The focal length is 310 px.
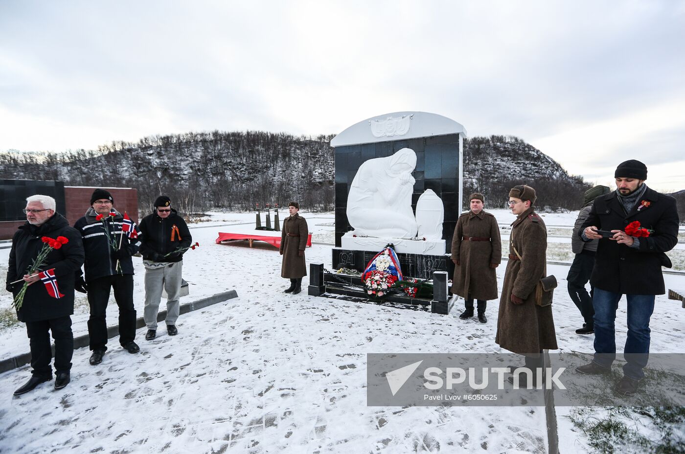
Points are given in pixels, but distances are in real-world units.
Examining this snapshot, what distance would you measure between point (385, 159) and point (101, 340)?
15.6ft

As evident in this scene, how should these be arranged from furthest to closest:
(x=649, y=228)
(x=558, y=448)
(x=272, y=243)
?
(x=272, y=243) > (x=649, y=228) > (x=558, y=448)

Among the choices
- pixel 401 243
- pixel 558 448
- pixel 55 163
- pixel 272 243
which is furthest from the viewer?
pixel 55 163

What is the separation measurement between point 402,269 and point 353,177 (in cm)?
200

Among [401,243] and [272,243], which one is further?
[272,243]

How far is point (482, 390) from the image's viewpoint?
2.47 m

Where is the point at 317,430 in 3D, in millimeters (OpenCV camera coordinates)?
(-164, 1350, 2049)

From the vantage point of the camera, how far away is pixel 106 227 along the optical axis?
118 inches

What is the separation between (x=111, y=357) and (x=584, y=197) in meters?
5.45

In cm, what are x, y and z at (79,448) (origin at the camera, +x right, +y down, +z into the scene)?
(-163, 138, 192)

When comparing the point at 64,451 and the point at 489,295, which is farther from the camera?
the point at 489,295

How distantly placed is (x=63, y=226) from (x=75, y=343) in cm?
139

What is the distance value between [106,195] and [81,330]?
1.65 m

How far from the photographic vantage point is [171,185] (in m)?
46.7

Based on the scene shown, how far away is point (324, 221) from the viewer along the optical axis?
70.8 feet

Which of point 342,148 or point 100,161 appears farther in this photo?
point 100,161

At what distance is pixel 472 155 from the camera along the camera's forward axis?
218 feet

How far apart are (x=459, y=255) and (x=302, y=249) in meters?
2.42

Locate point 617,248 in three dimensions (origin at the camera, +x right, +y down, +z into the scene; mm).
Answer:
(2130, 165, 2395)

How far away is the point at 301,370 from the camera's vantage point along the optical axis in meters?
2.79

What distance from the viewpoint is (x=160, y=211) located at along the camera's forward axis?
3459 millimetres

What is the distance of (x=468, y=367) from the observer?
2809 mm

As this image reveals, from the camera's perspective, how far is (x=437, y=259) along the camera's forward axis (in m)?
5.09
